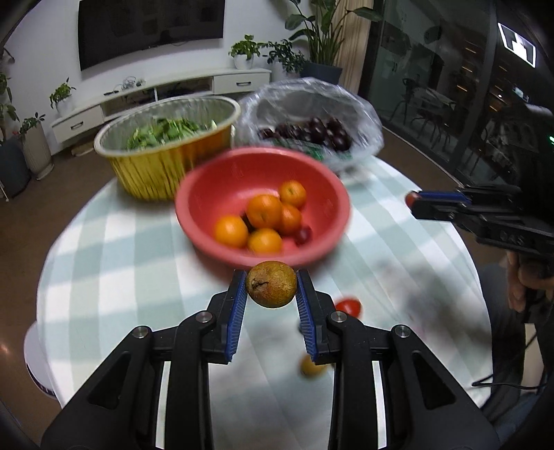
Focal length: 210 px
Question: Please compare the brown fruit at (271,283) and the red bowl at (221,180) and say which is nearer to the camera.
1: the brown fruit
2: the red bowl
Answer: 1

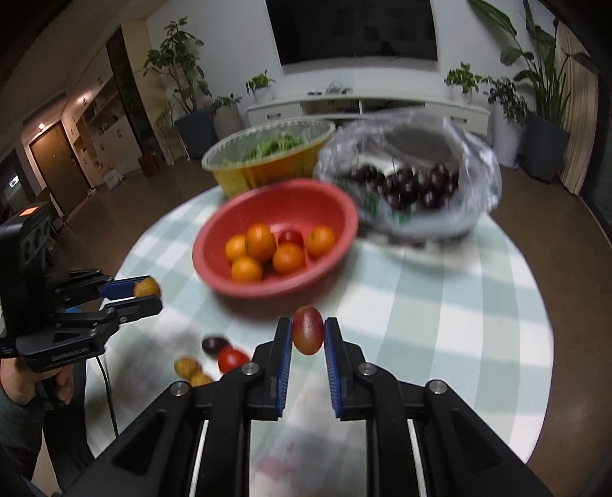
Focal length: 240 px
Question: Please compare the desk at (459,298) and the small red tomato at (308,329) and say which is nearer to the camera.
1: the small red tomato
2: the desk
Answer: 1

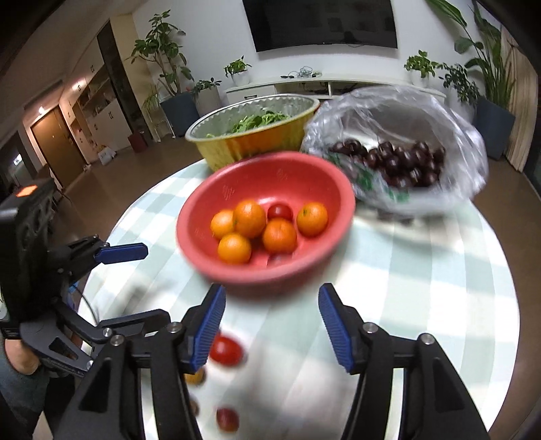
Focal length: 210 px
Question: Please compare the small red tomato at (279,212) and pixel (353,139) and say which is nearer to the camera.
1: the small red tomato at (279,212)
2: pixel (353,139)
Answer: 1

